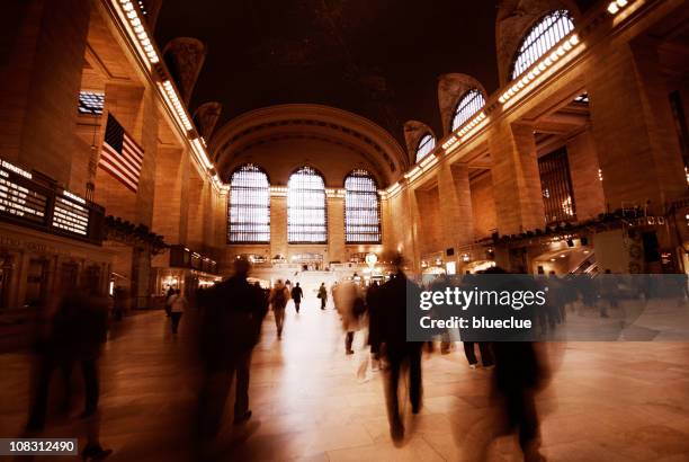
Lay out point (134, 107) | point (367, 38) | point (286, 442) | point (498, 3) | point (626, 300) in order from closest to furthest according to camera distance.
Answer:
point (286, 442)
point (626, 300)
point (134, 107)
point (498, 3)
point (367, 38)

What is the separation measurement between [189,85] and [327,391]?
19.7 metres

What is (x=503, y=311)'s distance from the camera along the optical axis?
262cm

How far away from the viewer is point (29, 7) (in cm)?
741

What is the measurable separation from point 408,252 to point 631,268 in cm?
1916

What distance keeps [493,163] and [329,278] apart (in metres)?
16.3

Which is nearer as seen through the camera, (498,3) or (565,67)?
(565,67)

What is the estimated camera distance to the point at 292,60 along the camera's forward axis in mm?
21922

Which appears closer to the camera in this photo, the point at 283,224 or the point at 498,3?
the point at 498,3

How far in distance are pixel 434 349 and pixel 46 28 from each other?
35.7 feet

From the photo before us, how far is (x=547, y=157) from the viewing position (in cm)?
2238

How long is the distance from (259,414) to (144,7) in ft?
53.4

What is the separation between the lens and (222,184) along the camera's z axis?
3052 centimetres

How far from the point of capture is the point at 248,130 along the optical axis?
1168 inches

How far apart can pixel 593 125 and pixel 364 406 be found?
14.2 meters

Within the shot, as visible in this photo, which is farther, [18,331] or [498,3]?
[498,3]

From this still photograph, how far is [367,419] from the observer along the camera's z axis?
2.71m

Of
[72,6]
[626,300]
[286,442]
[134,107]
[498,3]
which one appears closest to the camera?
[286,442]

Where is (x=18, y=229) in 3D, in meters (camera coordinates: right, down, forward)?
(-5.76, -0.03, 5.80)

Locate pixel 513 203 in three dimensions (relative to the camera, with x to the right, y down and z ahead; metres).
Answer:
(8.42, -1.37, 16.30)

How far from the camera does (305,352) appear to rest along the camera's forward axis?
5.57 meters

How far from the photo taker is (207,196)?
26.0 meters

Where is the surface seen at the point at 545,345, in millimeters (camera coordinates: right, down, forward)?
(1255, 714, 2049)
